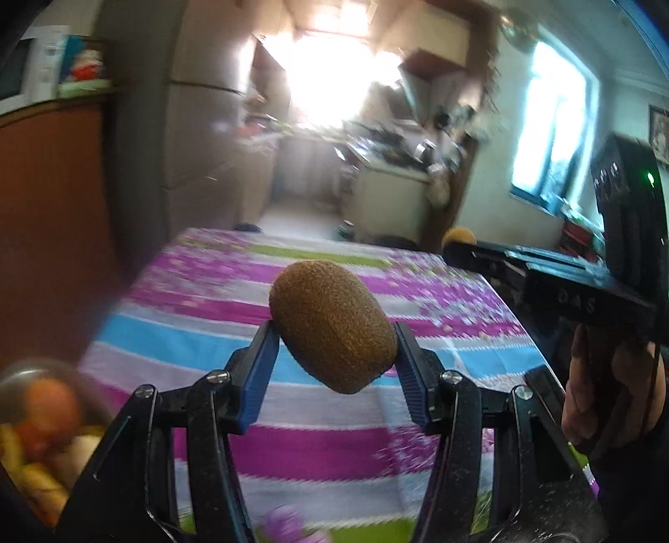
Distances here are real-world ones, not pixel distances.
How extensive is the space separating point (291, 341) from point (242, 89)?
131.8 centimetres

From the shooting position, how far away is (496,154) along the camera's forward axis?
1.170 m

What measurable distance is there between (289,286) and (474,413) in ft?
0.280

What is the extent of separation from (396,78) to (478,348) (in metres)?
2.201

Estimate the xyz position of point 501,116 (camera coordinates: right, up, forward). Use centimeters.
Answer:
(97.7, 85.9, 102.2)

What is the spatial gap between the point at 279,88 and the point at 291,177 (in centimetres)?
122.7

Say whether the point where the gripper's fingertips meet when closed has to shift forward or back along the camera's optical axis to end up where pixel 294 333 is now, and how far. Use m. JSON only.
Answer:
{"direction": "back", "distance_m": 0.026}

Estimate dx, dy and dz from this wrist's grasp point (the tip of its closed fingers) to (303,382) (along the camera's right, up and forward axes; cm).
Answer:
(-2.8, -9.1, 13.0)

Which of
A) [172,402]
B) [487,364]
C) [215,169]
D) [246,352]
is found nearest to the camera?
[172,402]

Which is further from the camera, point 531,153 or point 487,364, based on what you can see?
point 531,153

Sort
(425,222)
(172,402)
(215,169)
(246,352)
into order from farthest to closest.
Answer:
(425,222) → (215,169) → (246,352) → (172,402)

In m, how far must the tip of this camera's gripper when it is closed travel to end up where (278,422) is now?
0.151

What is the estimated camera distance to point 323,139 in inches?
102.15

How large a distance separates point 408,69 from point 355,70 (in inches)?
52.83

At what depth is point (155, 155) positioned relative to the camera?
23.83 inches

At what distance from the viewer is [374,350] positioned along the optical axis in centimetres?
9.8

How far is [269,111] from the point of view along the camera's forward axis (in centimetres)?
273.3

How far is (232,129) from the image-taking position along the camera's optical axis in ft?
3.387

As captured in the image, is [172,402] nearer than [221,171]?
Yes

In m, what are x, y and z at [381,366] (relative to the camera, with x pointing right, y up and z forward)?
(0.022, -0.041, 0.099)

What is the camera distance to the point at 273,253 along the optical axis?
1.595ft

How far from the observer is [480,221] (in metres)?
1.397

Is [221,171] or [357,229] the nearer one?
[221,171]

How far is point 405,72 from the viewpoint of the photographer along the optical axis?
5.120 ft

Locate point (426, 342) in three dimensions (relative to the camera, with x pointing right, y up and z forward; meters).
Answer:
(0.140, -0.108, 0.341)

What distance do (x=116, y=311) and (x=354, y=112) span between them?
331.7cm

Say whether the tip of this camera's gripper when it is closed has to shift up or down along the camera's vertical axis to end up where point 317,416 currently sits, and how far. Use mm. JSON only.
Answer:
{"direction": "down", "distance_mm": 115}
